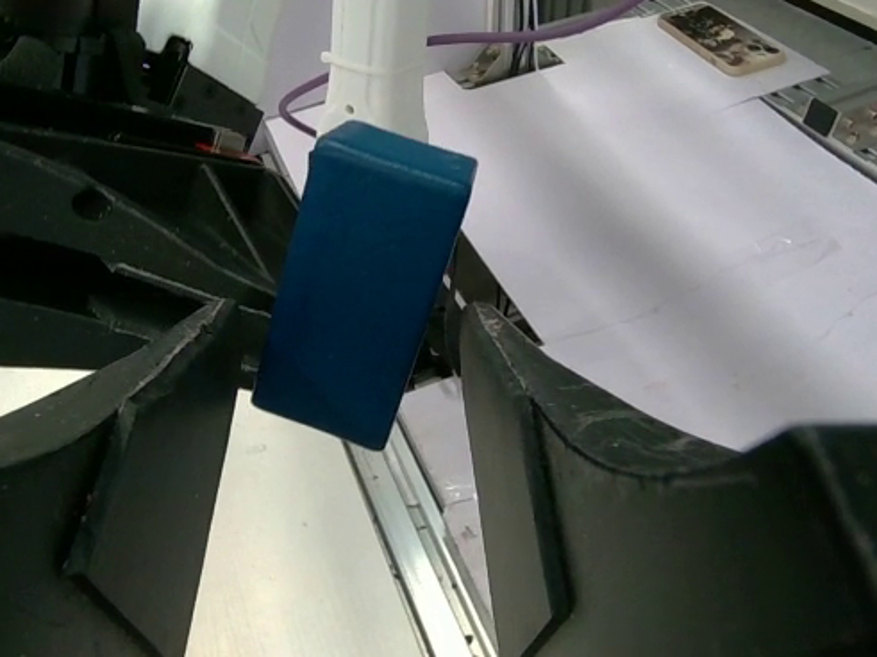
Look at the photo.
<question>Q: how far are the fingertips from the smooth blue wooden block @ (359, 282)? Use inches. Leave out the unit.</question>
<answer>0.6</answer>
